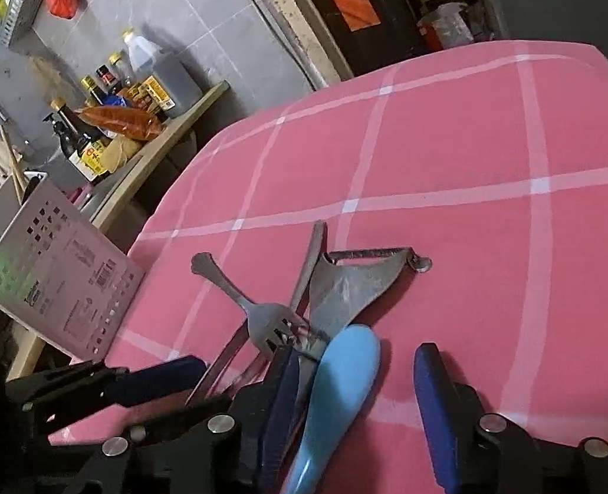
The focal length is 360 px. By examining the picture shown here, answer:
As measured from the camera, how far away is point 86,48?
78.5 cm

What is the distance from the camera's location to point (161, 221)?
37.2 cm

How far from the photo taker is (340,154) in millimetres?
232

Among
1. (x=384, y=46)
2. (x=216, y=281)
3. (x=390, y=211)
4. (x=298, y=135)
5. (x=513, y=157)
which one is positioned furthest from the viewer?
(x=384, y=46)

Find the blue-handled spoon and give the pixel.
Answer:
[329, 420]

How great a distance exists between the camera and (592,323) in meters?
0.083

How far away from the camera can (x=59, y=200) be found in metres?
0.256

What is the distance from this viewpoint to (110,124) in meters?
0.697

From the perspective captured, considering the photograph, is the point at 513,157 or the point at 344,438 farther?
the point at 513,157

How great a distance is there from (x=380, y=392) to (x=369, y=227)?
0.088 meters

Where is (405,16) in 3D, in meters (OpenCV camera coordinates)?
(0.357, -0.893, 1.157)

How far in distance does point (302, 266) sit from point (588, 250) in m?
0.138

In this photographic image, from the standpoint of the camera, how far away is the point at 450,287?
129mm

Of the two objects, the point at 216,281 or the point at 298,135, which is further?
the point at 298,135

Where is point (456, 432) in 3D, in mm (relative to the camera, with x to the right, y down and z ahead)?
(34, 43, 71)

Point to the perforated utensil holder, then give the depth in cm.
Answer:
(66, 285), 25.6 cm

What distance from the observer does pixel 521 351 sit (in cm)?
9.4

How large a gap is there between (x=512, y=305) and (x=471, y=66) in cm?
17.6

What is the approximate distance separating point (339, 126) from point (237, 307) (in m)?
0.143
